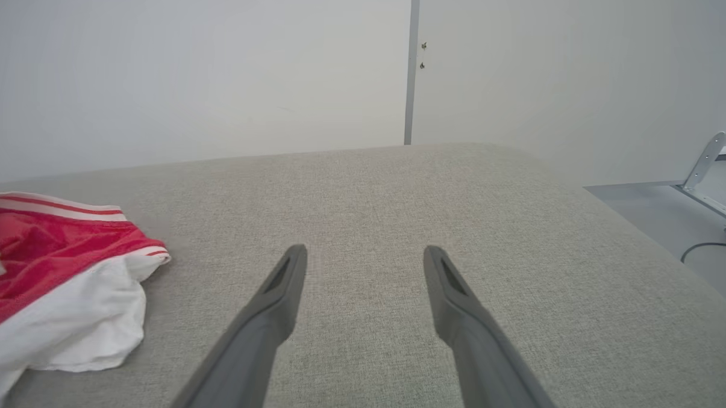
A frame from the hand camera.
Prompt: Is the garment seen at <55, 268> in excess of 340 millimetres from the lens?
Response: Nope.

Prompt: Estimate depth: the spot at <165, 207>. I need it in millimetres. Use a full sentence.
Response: The distance between the lens and the spot at <165, 207> is 302 millimetres.

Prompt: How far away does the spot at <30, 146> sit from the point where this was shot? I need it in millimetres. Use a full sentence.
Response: The picture puts the spot at <30, 146> at a depth of 572 millimetres.

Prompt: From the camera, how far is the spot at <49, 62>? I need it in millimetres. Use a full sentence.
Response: The spot at <49, 62> is at a depth of 509 millimetres.

